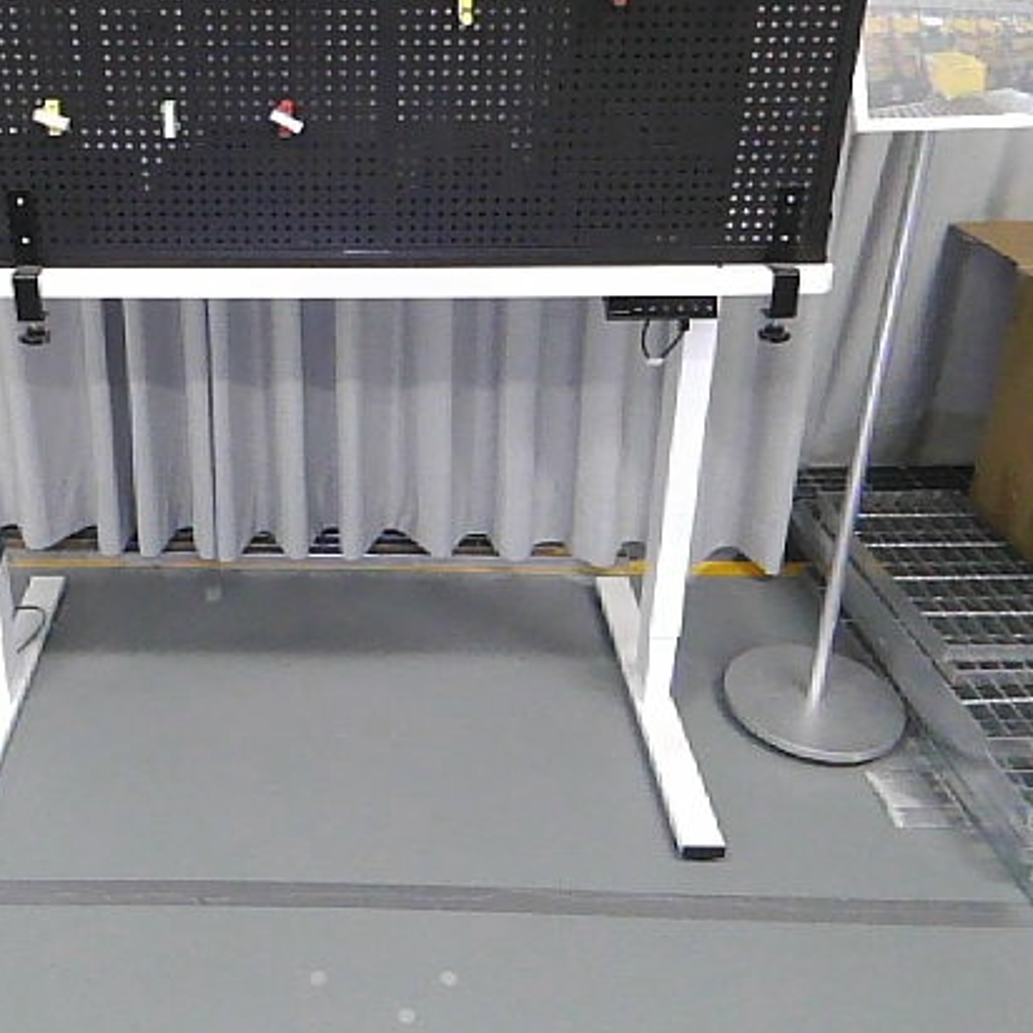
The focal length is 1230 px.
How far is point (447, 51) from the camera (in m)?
1.312
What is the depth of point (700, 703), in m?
2.063
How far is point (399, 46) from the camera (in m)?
1.315
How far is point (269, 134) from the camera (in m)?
1.350
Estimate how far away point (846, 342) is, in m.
2.362
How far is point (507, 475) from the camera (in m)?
2.266
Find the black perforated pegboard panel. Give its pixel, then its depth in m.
(194, 51), 1.320 m
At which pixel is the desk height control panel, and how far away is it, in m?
(638, 304), 1.398 m
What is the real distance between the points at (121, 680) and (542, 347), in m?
0.937
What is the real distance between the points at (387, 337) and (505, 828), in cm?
88.0
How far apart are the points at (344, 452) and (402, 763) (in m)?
0.603
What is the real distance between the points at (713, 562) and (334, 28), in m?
1.472
